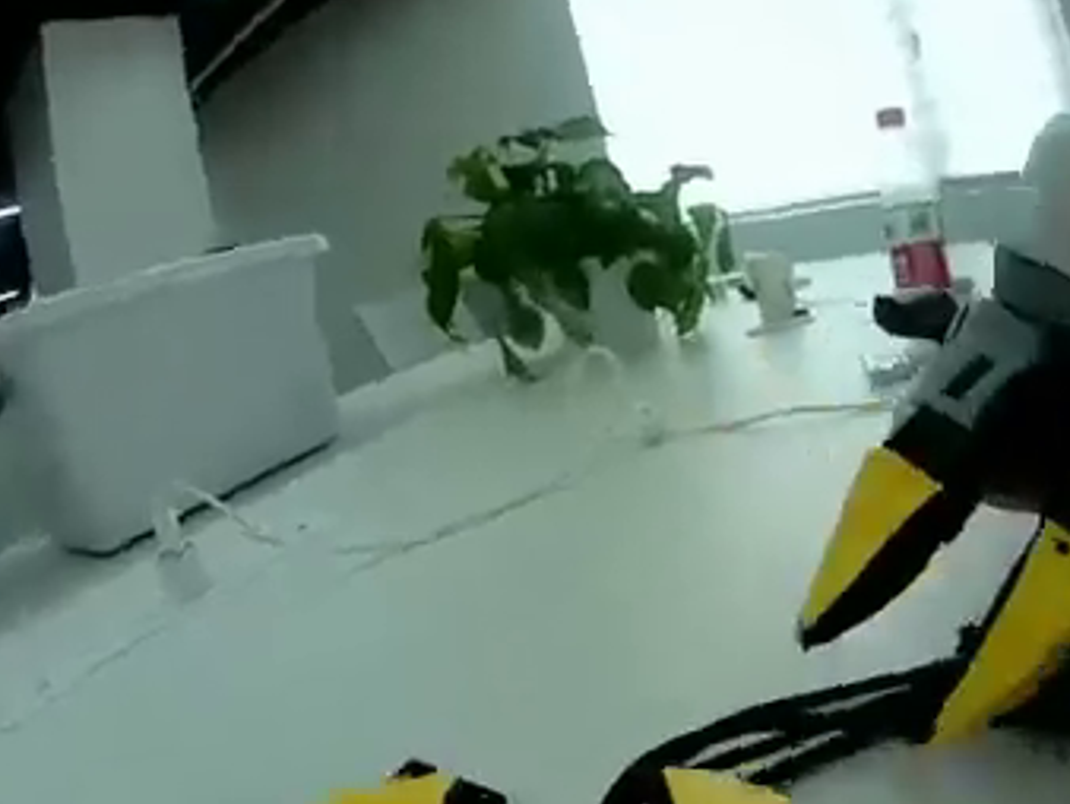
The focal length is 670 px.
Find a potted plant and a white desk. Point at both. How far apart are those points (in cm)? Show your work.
Potted plant: pixel (555, 251), depth ≈ 78.8 cm
White desk: pixel (318, 631), depth ≈ 31.1 cm
Difference across the image ≈ 35.2 cm
Depth difference = 78.8 - 31.1 = 47.7 cm
Straight-line distance = √(difference across the image² + depth difference²) = √(35.2² + 47.7²) = 59.3 cm
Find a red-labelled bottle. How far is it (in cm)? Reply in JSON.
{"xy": [913, 219], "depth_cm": 57.6}
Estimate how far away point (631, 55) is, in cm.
230.0
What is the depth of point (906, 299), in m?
0.203
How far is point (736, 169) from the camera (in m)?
2.276
